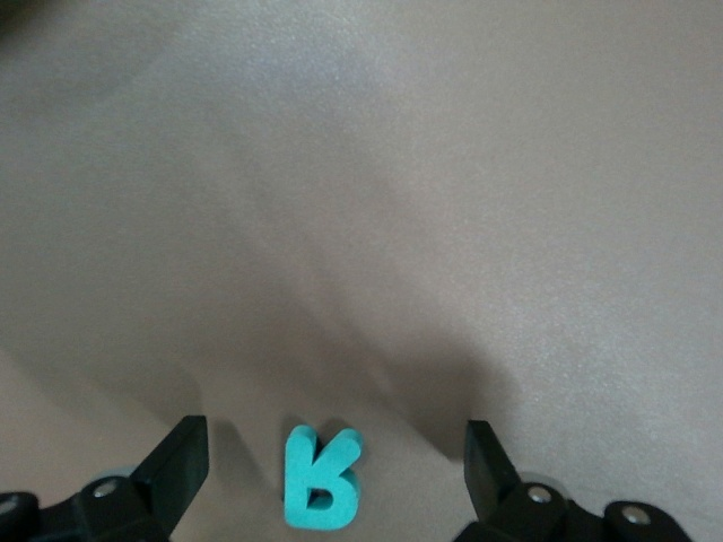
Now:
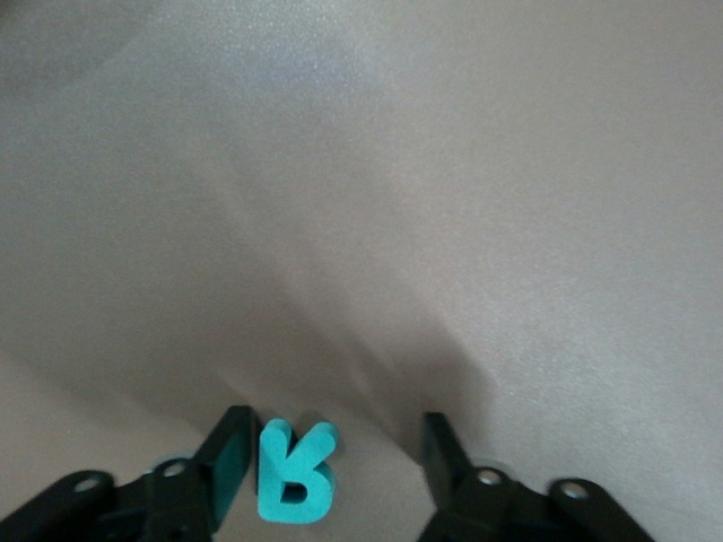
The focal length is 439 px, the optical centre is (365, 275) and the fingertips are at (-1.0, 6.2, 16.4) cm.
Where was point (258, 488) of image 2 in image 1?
[284, 494]
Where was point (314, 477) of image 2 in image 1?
[340, 483]
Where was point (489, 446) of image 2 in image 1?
[515, 453]
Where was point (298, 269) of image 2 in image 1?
[321, 277]
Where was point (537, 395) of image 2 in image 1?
[562, 401]
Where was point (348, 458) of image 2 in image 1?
[373, 464]
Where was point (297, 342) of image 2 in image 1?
[321, 349]
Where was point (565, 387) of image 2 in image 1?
[591, 393]
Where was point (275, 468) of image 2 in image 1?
[301, 474]
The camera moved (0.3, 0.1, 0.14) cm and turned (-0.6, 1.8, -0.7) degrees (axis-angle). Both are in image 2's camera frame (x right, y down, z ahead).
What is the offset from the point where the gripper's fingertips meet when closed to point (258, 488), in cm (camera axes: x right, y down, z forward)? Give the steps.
In image 1: (284, 494)
Lens distortion: small
With the camera's turn undone = (284, 494) rotated by (0.6, -1.8, 0.7) degrees = (267, 489)
Shift in x = 267 - 258 = 9 px, too small to triangulate
Depth ≈ 14.6 cm
Right of the camera = (x - centre x) * depth / focal length = (258 - 365) * 14.6 / 439 = -3.6 cm
Down from the camera = (y - centre y) * depth / focal length = (488 - 275) * 14.6 / 439 = 7.1 cm
Offset = (right, down, depth) - fingertips = (-3.6, 7.1, 14.6) - (-1.0, 6.2, 16.4) = (-2.6, 0.9, -1.8) cm
Is that point where the fingertips would close? maybe
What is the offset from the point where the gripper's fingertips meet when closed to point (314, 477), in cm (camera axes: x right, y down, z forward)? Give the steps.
In image 1: (340, 483)
Lens distortion: small
With the camera's turn undone = (340, 483) rotated by (0.6, -1.8, 0.7) degrees = (324, 477)
Shift in x = 324 - 314 = 10 px
Pixels from centre = 324 - 365 = -41 px
Depth = (focal length * move right - pixels from centre * move ahead) / shift = (439 * 0.3 - (-41) * 0.14) / 10 = (131.7 - (-5.74)) / 10 = 137.44 / 10 = 13.7 cm
Right of the camera = (x - centre x) * depth / focal length = (314 - 365) * 13.7 / 439 = -1.6 cm
Down from the camera = (y - centre y) * depth / focal length = (477 - 275) * 13.7 / 439 = 6.3 cm
Offset = (right, down, depth) - fingertips = (-1.6, 6.3, 13.7) - (-1.0, 6.2, 16.4) = (-0.6, 0.1, -2.7) cm
Is that point where the fingertips would close? maybe
